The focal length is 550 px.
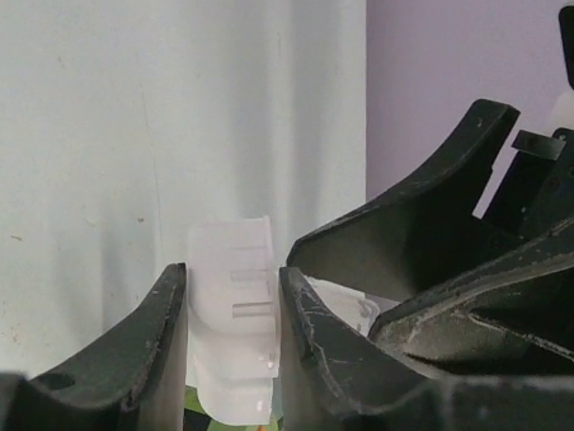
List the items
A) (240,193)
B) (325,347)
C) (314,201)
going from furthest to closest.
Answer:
(314,201), (240,193), (325,347)

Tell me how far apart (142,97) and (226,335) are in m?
0.278

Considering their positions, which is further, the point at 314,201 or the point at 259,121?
the point at 314,201

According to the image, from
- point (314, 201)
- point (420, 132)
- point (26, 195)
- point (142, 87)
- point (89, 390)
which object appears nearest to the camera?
point (89, 390)

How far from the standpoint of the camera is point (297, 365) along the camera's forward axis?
98 mm

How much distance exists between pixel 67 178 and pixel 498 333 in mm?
250

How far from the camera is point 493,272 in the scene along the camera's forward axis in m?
0.177

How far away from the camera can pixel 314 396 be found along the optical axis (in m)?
0.075

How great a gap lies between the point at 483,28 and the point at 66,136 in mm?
623

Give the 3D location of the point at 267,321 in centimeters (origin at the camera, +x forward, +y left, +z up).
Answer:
(13.7, 0.5, -2.6)

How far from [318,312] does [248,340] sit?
0.034 meters

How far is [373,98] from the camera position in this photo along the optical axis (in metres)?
0.832

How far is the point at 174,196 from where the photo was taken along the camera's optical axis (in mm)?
410

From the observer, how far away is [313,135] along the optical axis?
621 mm

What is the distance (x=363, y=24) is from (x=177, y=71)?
0.411 m

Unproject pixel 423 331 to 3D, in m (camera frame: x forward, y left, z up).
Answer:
(0.174, -0.042, -0.036)

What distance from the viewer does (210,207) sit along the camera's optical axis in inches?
17.87

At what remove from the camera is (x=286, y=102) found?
56.3cm

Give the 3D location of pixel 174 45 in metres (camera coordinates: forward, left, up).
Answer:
(0.401, 0.084, 0.127)

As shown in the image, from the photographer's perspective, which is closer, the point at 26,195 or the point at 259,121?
the point at 26,195

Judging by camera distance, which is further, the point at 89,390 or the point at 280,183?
the point at 280,183

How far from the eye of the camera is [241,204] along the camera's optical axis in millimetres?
497

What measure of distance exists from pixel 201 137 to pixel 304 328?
13.99 inches
